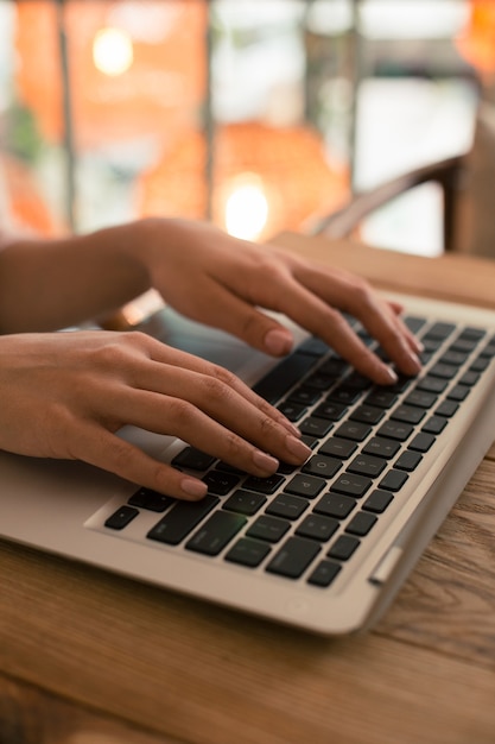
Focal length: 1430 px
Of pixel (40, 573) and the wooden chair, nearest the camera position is pixel (40, 573).
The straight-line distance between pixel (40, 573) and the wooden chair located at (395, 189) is 152 centimeters.
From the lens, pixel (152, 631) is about 146 centimeters away.
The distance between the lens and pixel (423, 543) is 156 centimeters.
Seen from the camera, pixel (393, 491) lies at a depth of 161 centimeters.
